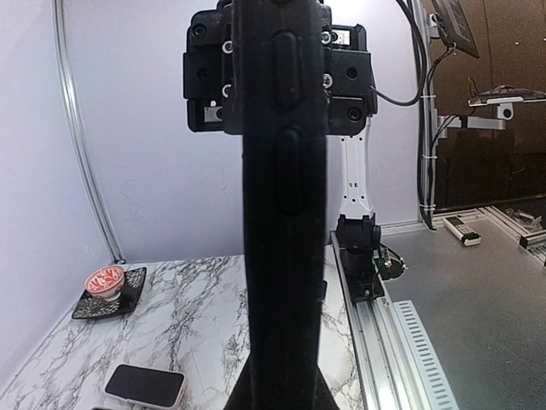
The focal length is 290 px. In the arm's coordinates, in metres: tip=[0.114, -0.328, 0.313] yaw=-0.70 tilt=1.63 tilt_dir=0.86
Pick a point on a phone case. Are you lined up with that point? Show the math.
Phone case: pixel (184, 383)
Spot straight below the gripper: below the image
Gap right in the image: about -0.198 m
Gap up in the image: about 0.198 m
Image right, in the arm's axes = (cos(yaw), sin(yaw)) = (cos(-0.70), sin(-0.70)) = (0.765, -0.644)
Image up, in the arm's axes = (-sin(yaw), cos(yaw)) = (0.644, 0.765)
Move = gap right * image right + gap up * image up = -0.198 * (0.765, -0.644) + 0.198 * (0.644, 0.765) = (-0.024, 0.279) m
Goal = tip + move = (0.114, -0.328) + (-0.024, 0.279) = (0.090, -0.049) m
Distance to move = sqrt((-0.024)^2 + 0.279^2) = 0.280 m
Lined up (within 0.02 m)? 0.280 >= 0.02, so no
